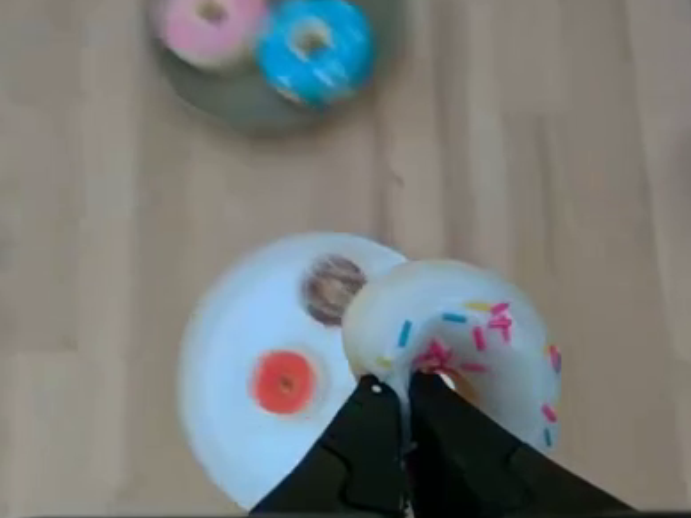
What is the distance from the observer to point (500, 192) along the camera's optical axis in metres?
0.41

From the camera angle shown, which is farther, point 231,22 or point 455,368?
point 231,22

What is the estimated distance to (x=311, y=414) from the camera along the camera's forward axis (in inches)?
15.15

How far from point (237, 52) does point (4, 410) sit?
1.048ft

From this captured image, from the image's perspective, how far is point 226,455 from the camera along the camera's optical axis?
0.38 m

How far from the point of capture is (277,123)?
1.406 ft

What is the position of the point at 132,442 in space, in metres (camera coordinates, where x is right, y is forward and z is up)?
(-0.154, 0.406, -0.133)

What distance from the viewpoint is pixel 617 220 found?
1.302 ft

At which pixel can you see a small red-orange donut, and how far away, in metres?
[283,380], 0.390 metres

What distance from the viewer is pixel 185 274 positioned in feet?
1.40

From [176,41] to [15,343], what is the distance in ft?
0.85

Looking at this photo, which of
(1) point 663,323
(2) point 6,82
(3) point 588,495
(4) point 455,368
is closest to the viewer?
(3) point 588,495

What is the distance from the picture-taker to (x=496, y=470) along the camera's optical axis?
0.07 metres

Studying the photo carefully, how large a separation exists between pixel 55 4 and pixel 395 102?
298 mm

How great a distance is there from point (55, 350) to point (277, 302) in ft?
0.58

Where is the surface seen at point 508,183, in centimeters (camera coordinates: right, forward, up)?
(11.5, 41.1, 5.3)

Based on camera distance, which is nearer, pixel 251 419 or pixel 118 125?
pixel 251 419

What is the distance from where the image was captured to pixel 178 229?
43.3 centimetres
